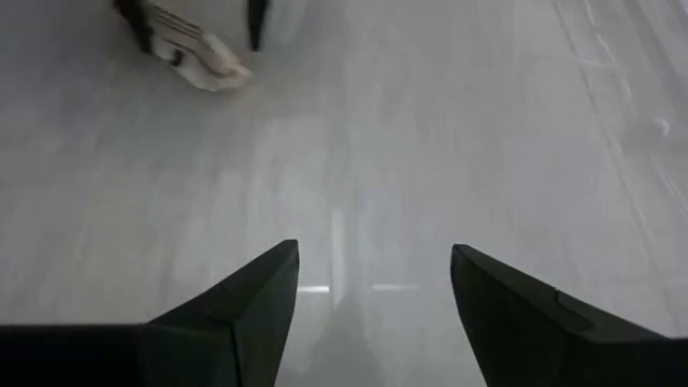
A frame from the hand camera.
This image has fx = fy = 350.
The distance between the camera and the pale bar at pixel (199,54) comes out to 0.172 m.
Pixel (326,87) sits 0.203 m from the camera.
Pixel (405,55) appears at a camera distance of 0.231 m.
